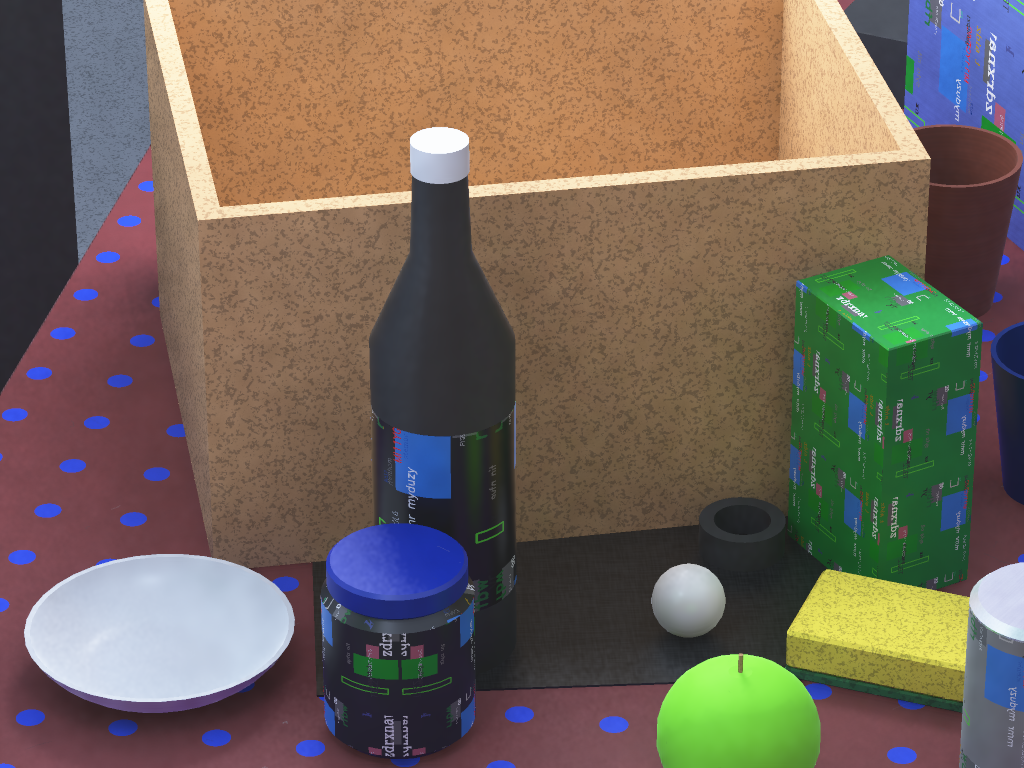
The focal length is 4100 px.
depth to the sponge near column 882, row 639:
7.1 ft
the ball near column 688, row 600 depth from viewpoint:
7.2 ft
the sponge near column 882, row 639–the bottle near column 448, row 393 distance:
0.9 ft
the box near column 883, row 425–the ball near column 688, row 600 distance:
0.5 ft
